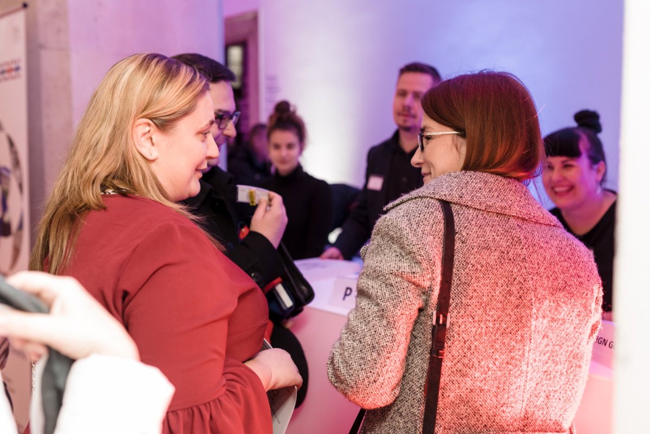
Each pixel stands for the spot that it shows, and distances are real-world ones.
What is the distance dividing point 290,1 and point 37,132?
14.1 feet

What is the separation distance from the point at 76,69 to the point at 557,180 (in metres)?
2.35

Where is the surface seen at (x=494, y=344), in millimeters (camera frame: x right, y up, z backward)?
(337, -253, -1148)

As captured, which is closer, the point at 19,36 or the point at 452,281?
the point at 452,281

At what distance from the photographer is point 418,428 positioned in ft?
3.86

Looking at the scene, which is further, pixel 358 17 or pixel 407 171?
pixel 358 17

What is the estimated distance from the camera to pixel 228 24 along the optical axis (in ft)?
24.2

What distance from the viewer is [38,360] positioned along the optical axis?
30.6 inches

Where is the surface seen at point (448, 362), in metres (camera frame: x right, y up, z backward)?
(0.24, -0.29, -1.15)

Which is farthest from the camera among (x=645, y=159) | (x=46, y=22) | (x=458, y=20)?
(x=458, y=20)

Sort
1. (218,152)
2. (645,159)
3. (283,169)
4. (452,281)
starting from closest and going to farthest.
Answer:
(645,159) → (452,281) → (218,152) → (283,169)

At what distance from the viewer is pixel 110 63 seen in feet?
9.66

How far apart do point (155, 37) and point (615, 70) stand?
3144 mm

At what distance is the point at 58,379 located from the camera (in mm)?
736

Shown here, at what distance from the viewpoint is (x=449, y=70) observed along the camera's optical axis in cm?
509

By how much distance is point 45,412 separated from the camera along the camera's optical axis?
2.45 ft

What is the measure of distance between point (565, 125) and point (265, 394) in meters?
3.91

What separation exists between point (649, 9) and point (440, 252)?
22.5 inches

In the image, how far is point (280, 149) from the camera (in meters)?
3.86

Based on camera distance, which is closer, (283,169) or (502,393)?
(502,393)

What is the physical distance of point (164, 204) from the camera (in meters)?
1.20

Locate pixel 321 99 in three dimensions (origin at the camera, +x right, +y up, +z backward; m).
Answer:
(-0.04, 1.31, -6.48)

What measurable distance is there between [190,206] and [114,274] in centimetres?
79
